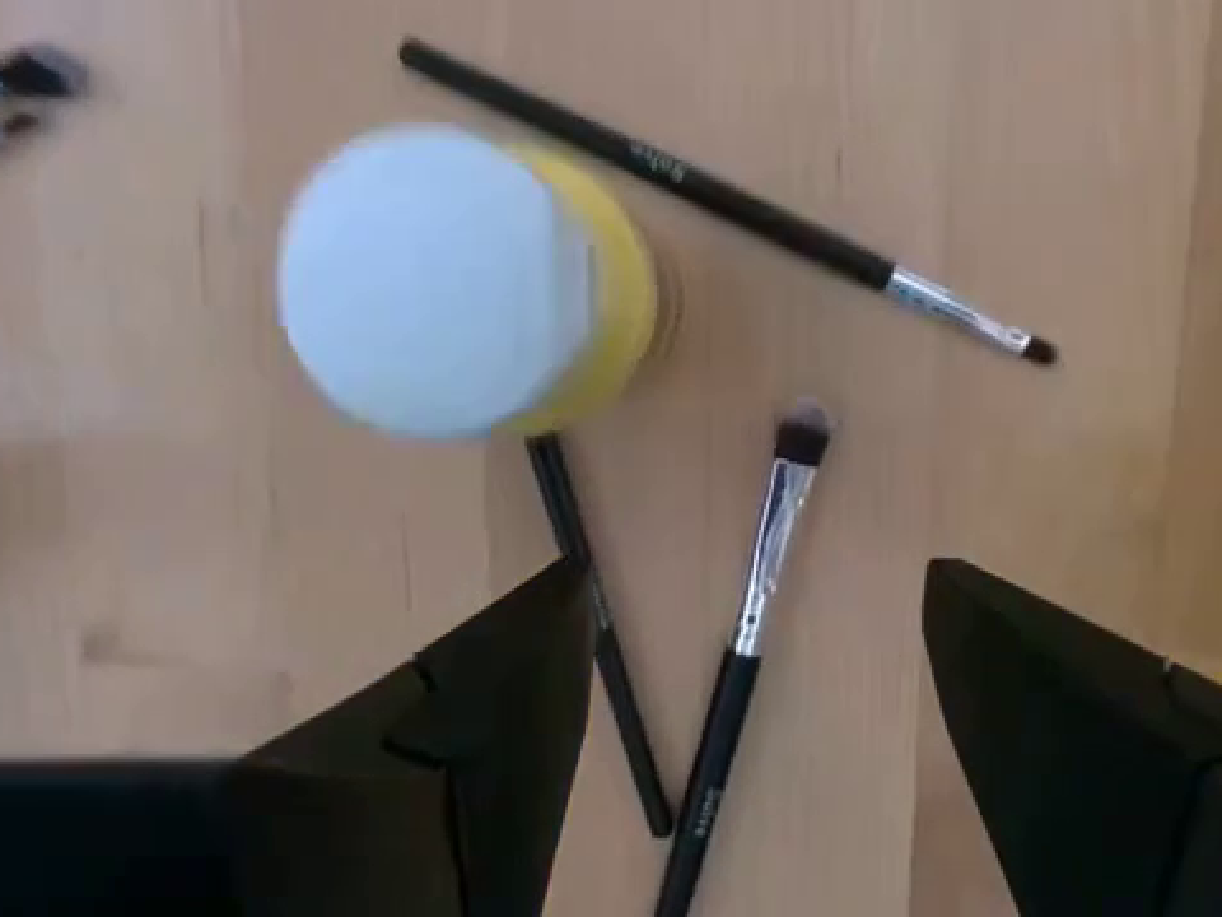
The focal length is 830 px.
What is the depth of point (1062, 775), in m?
0.074
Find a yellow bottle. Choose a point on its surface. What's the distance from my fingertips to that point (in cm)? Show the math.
Where the fingertips would meet: pixel (771, 593), depth ≈ 10.9 cm
Yellow bottle: pixel (464, 289), depth ≈ 7.0 cm
Ahead = object depth - fingertip depth = 7.0 - 10.9 = -3.9 cm
Right of the fingertips ≈ -3.0 cm
Down from the fingertips ≈ -3.2 cm
Total distance = √(ahead² + right² + down²) = √((-3.9)² + (-3.0)² + (-3.2)²) = 5.9 cm
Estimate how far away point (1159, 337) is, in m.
0.162
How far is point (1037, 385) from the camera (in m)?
0.165
